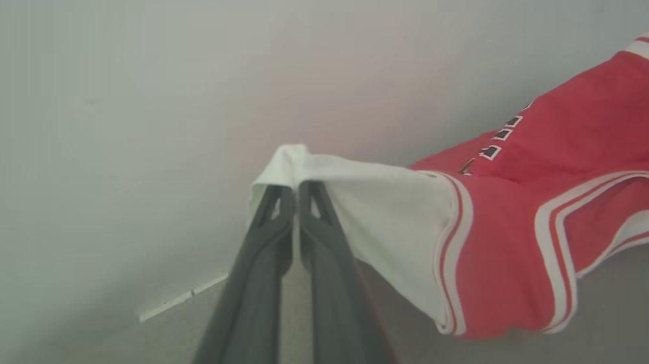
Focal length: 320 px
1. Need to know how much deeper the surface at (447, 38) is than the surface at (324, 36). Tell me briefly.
The extra depth of the surface at (447, 38) over the surface at (324, 36) is 6.0 centimeters.
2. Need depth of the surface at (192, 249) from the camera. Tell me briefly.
The camera is separated from the surface at (192, 249) by 45.7 centimeters.
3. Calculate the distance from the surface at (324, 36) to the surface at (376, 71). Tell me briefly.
The 3D distance between the surface at (324, 36) and the surface at (376, 71) comes to 8.6 centimeters.
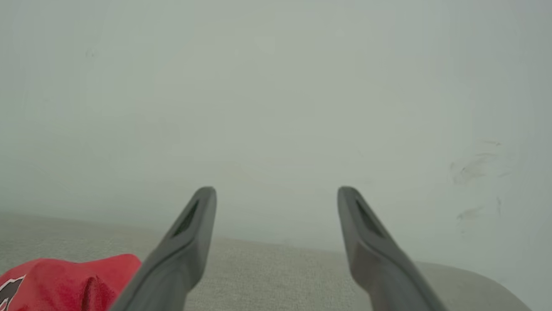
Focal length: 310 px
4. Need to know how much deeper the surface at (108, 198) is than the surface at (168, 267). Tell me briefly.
The extra depth of the surface at (108, 198) over the surface at (168, 267) is 57.3 centimeters.
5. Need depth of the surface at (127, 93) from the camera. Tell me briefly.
The camera is separated from the surface at (127, 93) by 59.0 centimeters.
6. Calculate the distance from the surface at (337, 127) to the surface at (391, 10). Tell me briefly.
The 3D distance between the surface at (337, 127) and the surface at (391, 10) comes to 21.2 centimeters.
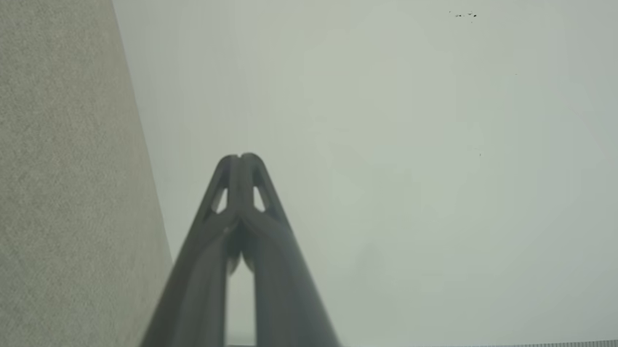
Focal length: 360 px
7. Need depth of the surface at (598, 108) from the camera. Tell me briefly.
The camera is separated from the surface at (598, 108) by 61.3 centimeters.
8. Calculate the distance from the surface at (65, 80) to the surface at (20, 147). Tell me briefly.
The 3D distance between the surface at (65, 80) and the surface at (20, 147) comes to 6.3 centimeters.
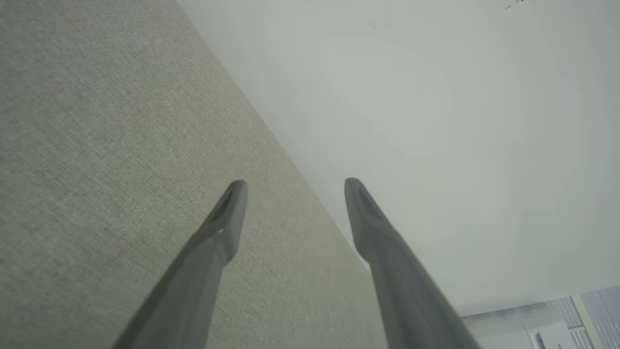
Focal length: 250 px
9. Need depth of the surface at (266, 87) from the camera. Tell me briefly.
The camera is separated from the surface at (266, 87) by 59.3 centimeters.
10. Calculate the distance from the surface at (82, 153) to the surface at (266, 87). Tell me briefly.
The 3D distance between the surface at (82, 153) and the surface at (266, 87) comes to 48.1 centimeters.
